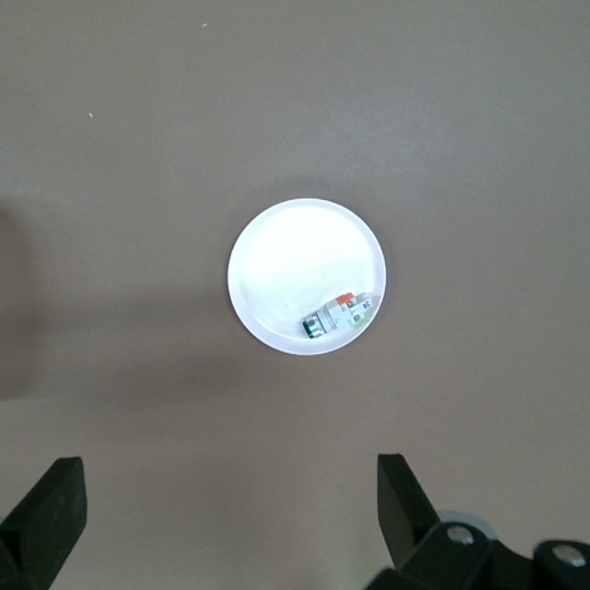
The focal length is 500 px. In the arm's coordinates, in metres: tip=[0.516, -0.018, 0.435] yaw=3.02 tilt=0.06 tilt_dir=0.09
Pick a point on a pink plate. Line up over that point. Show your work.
Pink plate: at (275, 284)
Where the gripper would land: (274, 288)
Gap right in the image ≈ 0.001 m
Gap up in the image ≈ 0.005 m
Image right, in the arm's axes = (cos(yaw), sin(yaw)) = (cos(3.02), sin(3.02)) = (-0.993, 0.121)
Image up, in the arm's axes = (-sin(yaw), cos(yaw)) = (-0.121, -0.993)
Move = gap right × image right + gap up × image up = 0.001 × (-0.993, 0.121) + 0.005 × (-0.121, -0.993) = (-0.002, -0.005) m
Goal = tip + move = (0.516, -0.018) + (-0.002, -0.005) = (0.514, -0.023) m
Length of the move = √((-0.002)² + (-0.005)²) = 0.005 m
Already lined up (within 0.02 m)? 0.005 < 0.02, so yes
